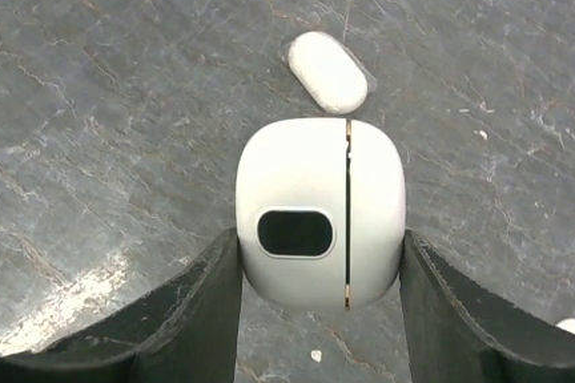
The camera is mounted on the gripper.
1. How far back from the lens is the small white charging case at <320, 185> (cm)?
about 12.8 cm
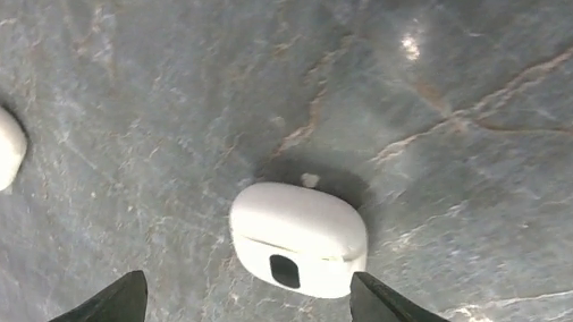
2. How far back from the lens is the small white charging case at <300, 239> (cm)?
about 15.5 cm
